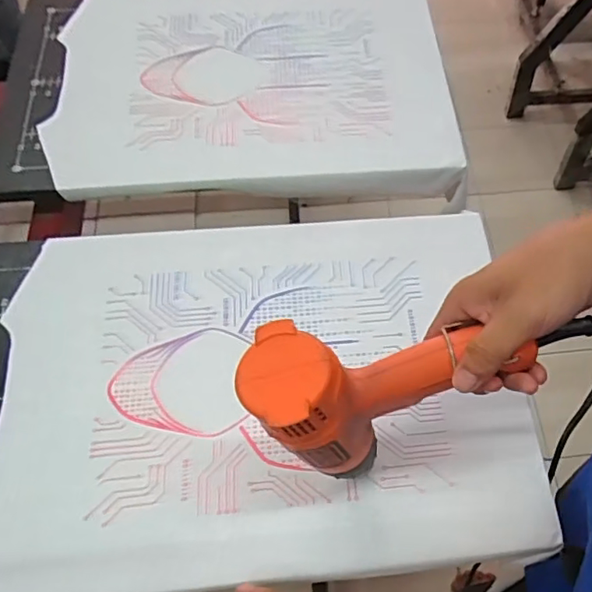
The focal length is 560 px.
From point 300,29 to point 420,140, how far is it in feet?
0.985

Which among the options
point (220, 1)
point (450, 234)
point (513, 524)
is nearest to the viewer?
point (513, 524)

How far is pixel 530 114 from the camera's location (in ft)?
7.452

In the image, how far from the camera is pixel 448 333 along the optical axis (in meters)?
0.345

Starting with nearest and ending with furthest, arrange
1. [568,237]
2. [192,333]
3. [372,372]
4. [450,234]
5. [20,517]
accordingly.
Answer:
1. [568,237]
2. [372,372]
3. [20,517]
4. [192,333]
5. [450,234]

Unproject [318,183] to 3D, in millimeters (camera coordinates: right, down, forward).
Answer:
(36, -142, 767)

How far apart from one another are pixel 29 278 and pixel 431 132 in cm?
52.8

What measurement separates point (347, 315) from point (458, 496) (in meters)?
0.232

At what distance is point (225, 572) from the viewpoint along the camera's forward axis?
1.538 feet

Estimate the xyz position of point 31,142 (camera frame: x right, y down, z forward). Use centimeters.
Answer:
(-33.2, -18.7, 82.3)

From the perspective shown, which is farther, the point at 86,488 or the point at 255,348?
the point at 86,488

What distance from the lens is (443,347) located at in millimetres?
339

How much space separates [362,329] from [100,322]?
0.281 m

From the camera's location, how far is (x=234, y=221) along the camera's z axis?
3.694 ft

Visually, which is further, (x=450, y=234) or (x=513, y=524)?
(x=450, y=234)

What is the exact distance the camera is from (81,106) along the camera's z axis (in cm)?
85.0

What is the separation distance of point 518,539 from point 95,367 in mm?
458

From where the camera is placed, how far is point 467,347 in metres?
0.320

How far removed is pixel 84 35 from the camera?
0.961 m

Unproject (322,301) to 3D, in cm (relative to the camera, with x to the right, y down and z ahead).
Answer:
(3.3, 0.9, 63.3)

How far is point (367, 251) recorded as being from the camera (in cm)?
71.2

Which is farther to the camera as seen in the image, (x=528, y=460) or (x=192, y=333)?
(x=192, y=333)

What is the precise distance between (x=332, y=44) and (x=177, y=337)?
54.2 cm
